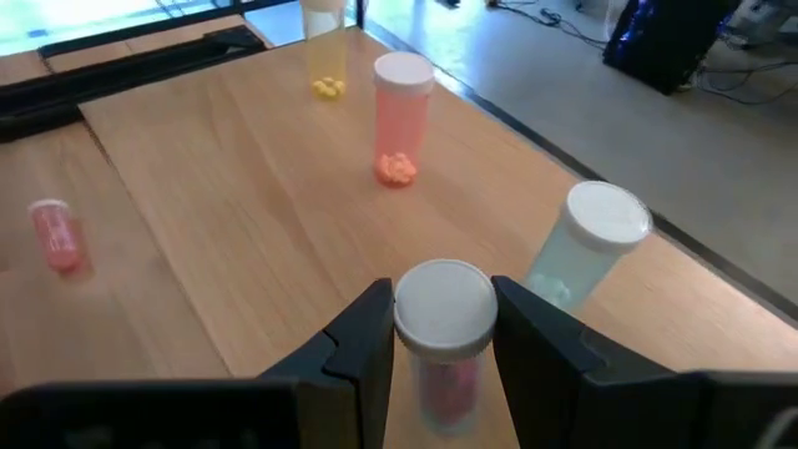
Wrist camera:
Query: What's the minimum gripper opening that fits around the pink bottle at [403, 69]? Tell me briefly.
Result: Close to 0.023 metres.
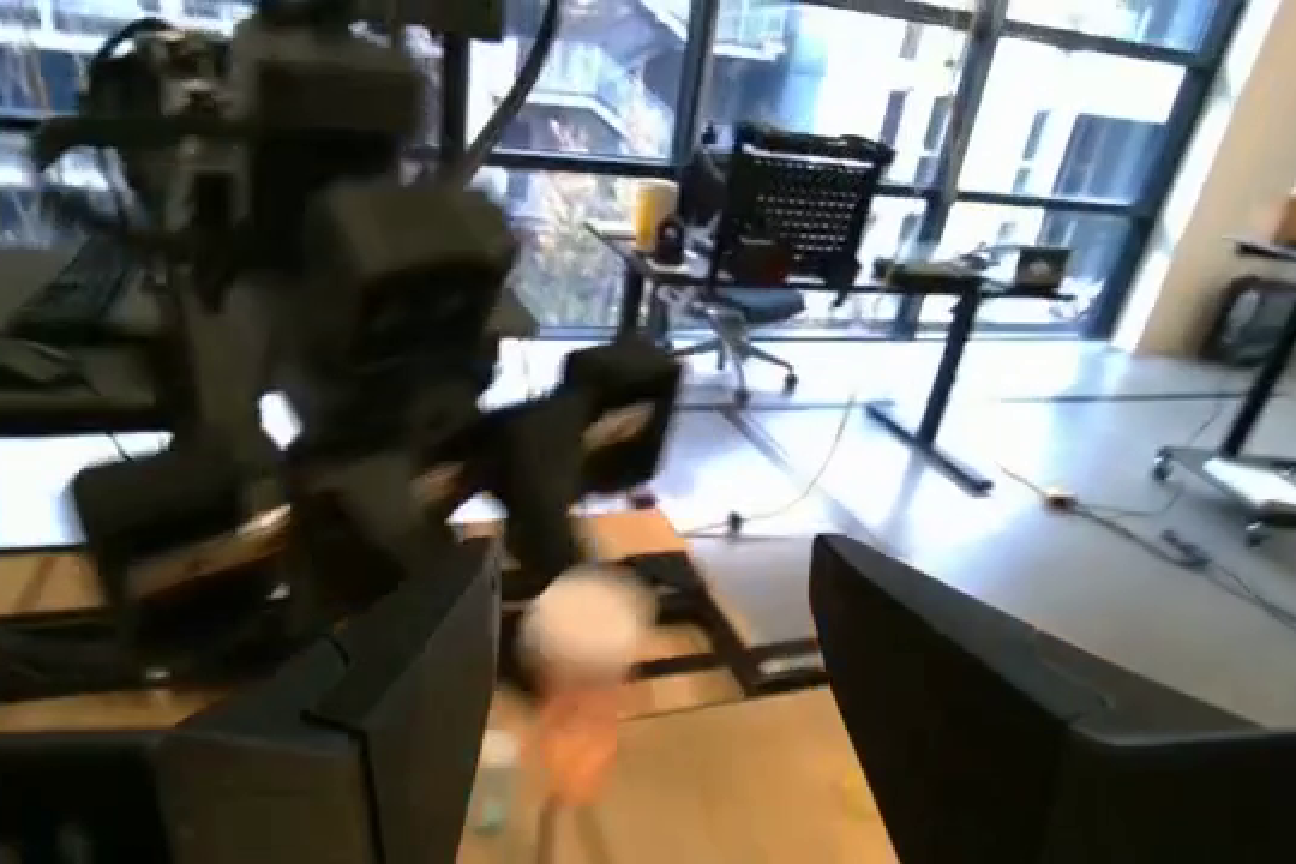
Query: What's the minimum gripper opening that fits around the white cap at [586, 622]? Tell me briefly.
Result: Close to 0.028 metres.
